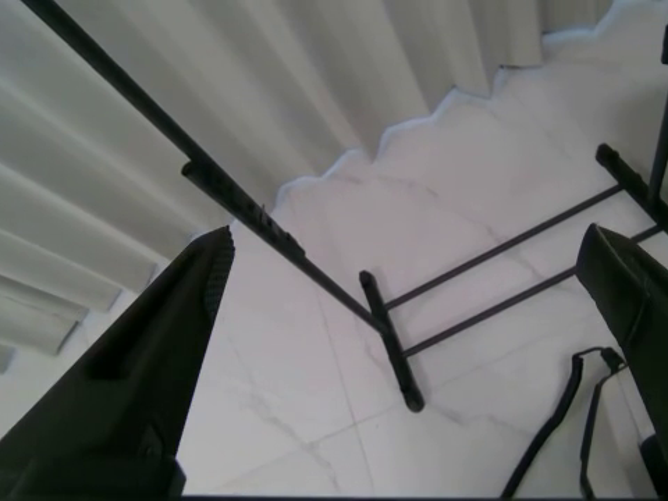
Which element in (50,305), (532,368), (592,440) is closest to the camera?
(592,440)

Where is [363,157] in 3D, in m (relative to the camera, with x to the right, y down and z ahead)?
(0.101, -0.309, 1.518)

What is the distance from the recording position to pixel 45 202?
52.68 inches

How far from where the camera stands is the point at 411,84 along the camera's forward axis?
1.370 metres

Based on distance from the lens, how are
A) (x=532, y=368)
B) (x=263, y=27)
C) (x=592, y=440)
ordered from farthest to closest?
(x=263, y=27) > (x=532, y=368) > (x=592, y=440)

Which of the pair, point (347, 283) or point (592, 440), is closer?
point (592, 440)

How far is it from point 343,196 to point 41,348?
3.907ft

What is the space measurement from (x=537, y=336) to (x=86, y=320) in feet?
5.001

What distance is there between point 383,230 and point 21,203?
100.7cm

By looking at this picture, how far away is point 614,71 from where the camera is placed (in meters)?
1.255

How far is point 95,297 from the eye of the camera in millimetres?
1638

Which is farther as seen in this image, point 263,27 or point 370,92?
point 370,92

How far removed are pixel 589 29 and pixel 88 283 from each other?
181.8cm

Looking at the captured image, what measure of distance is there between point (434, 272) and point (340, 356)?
343 millimetres

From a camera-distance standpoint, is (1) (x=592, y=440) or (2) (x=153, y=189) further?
(2) (x=153, y=189)

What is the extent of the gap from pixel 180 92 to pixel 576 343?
1.152 m

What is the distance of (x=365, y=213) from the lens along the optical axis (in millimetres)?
1418

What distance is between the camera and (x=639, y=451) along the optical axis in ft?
2.155

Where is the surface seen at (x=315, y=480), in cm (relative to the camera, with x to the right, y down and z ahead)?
(-4.5, 56.2, 110.9)

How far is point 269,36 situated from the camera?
1170 millimetres

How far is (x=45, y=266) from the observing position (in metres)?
1.473

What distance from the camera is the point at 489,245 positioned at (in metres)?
1.184

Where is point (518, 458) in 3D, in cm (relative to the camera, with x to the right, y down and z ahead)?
(39.3, 44.4, 93.6)
